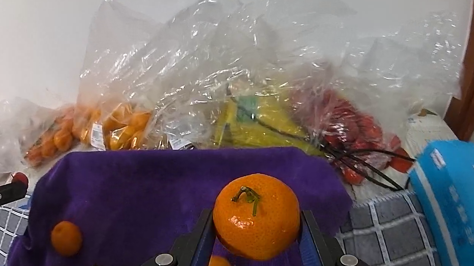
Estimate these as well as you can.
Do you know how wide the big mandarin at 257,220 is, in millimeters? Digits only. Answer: 40
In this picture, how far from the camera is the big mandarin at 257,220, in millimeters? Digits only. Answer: 97
